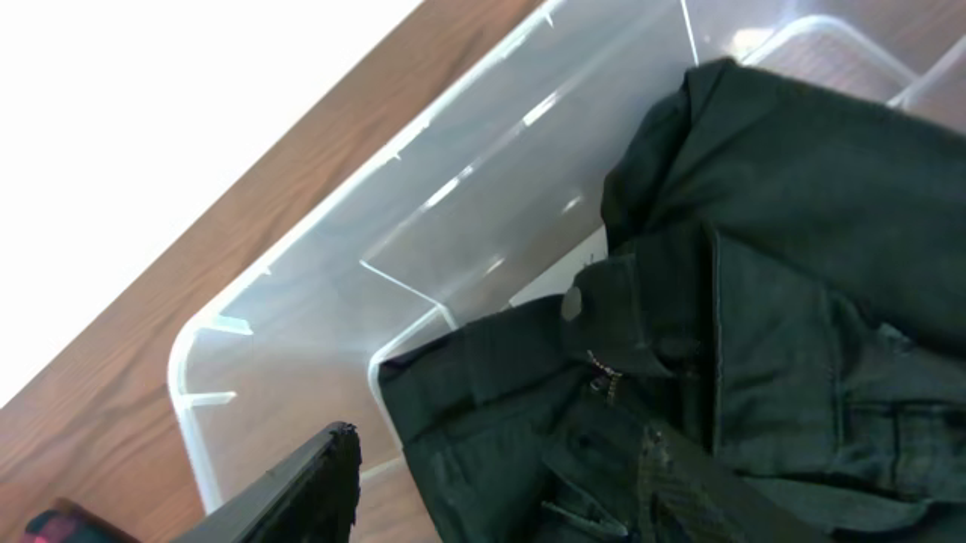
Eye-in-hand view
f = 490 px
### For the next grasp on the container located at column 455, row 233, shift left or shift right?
Left

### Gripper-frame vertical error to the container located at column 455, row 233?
Down by 2.6 centimetres

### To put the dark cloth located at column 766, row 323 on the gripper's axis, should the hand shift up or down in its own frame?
Down

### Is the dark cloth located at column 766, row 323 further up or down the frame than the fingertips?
Up

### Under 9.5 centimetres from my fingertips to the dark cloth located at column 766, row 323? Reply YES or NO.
NO

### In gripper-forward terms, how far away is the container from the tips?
17.8 centimetres

